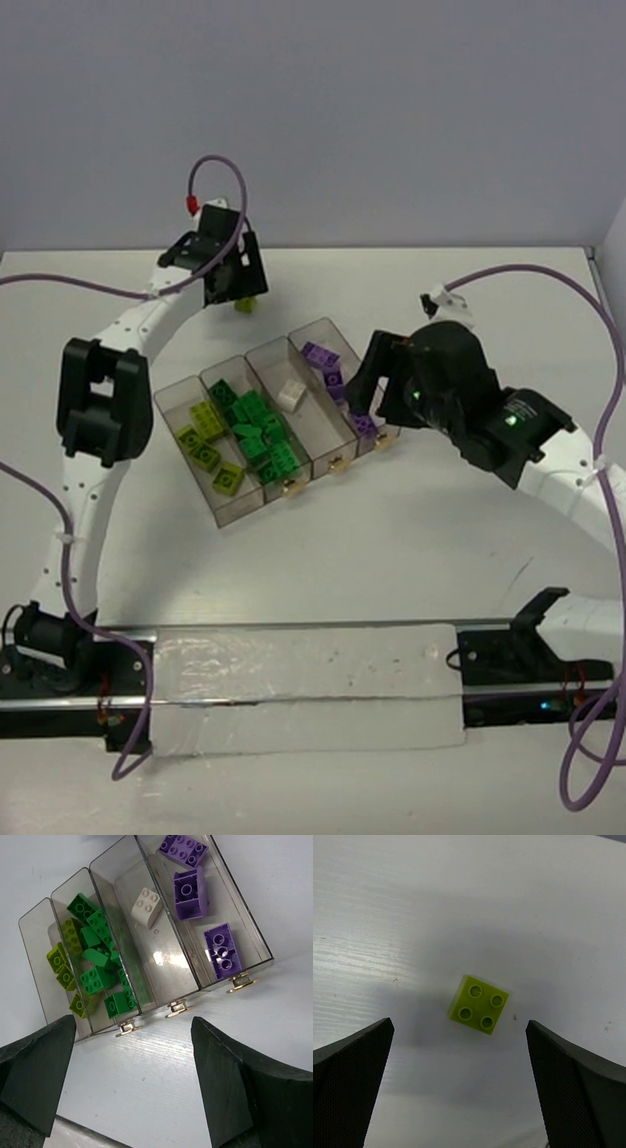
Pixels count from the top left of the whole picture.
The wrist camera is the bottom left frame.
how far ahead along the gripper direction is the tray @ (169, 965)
approx. 179 mm
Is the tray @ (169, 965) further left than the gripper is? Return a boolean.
false
